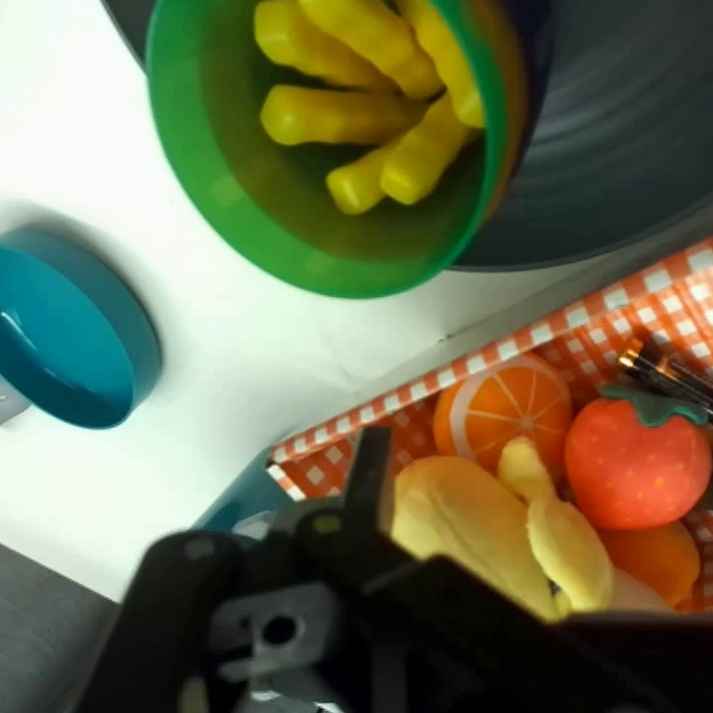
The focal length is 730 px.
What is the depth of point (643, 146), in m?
0.229
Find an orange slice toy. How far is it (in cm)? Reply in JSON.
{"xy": [524, 405], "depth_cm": 26.6}
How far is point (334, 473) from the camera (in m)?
0.262
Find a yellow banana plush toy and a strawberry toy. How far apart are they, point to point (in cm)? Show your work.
Yellow banana plush toy: pixel (464, 506), depth ≈ 24.0 cm
Strawberry toy: pixel (638, 461), depth ≈ 24.8 cm
Offset in the image plane ≈ 6.1 cm
Depth offset = 24.8 - 24.0 = 0.8 cm
Distance = sqrt(offset in the image plane^2 + depth offset^2) = sqrt(6.1^2 + 0.8^2) = 6.2 cm
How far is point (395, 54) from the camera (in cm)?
18.0
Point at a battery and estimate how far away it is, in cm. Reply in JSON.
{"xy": [681, 383], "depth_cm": 26.5}
